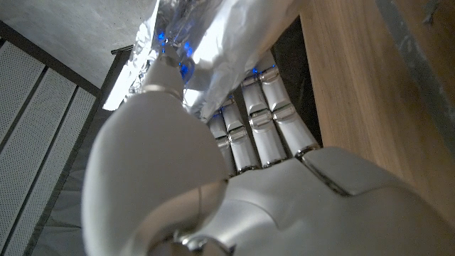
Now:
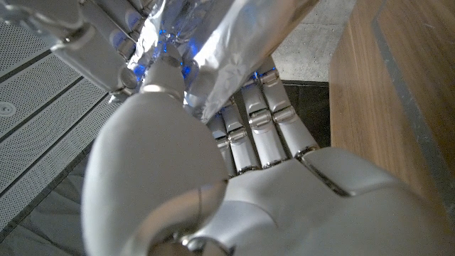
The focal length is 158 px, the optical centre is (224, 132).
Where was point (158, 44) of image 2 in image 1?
moved
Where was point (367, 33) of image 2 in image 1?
out of view
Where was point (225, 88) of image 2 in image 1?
moved
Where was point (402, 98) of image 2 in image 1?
out of view
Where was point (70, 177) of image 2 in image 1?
[74, 174]
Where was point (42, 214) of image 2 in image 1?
[62, 211]
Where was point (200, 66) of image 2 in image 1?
moved
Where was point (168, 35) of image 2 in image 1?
moved
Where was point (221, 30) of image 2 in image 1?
moved
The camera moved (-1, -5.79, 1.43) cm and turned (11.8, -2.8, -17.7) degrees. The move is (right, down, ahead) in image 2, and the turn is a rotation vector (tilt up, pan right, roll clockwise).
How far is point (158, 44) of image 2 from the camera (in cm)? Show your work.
Match in image 1: it moved, so can't triangulate
Depth: about 9.8 cm
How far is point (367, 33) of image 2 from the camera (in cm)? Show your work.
Match in image 1: out of view, so can't triangulate
Depth: about 40.5 cm
